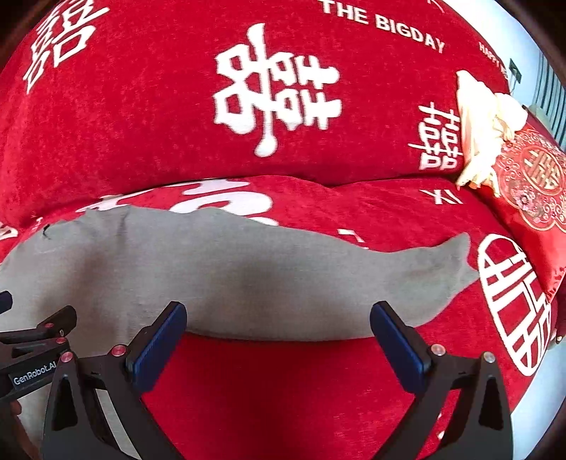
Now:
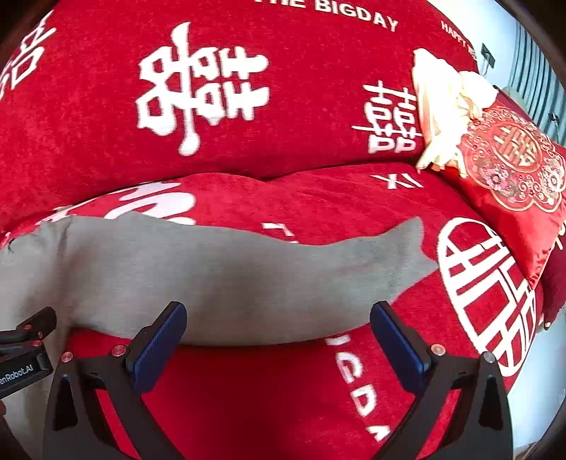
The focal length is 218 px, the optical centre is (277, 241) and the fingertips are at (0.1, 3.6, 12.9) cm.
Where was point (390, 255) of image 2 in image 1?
[446, 264]
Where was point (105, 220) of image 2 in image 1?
[174, 213]
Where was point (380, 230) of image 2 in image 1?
[435, 242]
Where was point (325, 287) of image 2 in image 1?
[398, 288]
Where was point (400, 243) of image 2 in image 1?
[454, 254]
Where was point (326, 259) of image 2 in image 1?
[395, 264]
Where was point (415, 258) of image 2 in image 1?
[463, 268]
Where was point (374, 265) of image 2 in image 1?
[434, 271]
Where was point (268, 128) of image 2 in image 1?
[339, 139]
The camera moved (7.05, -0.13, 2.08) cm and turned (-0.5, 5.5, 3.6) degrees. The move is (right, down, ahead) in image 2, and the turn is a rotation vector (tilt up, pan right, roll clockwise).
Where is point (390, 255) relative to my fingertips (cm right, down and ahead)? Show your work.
In image 1: (446, 264)
Lens distortion: too large to triangulate
Estimated depth: about 21.1 cm
Right of the camera: about 12.1 cm
Down from the camera: about 1.5 cm
Offset = (right, down, depth) - fingertips = (12.1, 1.5, 21.1) - (0.1, 3.6, 12.9) = (12.0, -2.1, 8.2) cm
Would closing now pinch that exact spot? no
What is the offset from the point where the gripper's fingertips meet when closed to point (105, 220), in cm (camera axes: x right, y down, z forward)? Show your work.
In image 1: (174, 213)
Lens distortion: too large to triangulate
Estimated depth: about 21.8 cm
Right of the camera: about -22.4 cm
Down from the camera: about -2.7 cm
Offset = (right, down, depth) - fingertips = (-22.4, -2.7, 21.8) - (0.1, 3.6, 12.9) = (-22.5, -6.3, 8.9) cm
Would closing now pinch that exact spot? no
